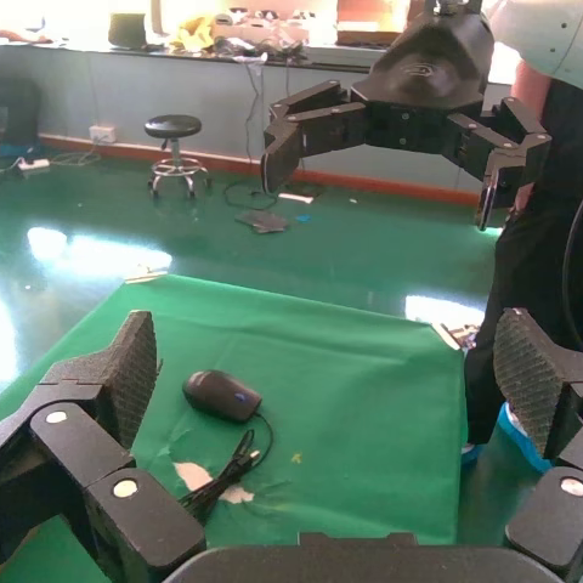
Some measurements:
[INFO] the black oval mouse @ (222, 395) physical width: 53 mm
[INFO] est. length of the black oval mouse @ (222, 395): 100 mm
[INFO] the black oval mouse @ (222, 395) z distance from camera: 669 mm
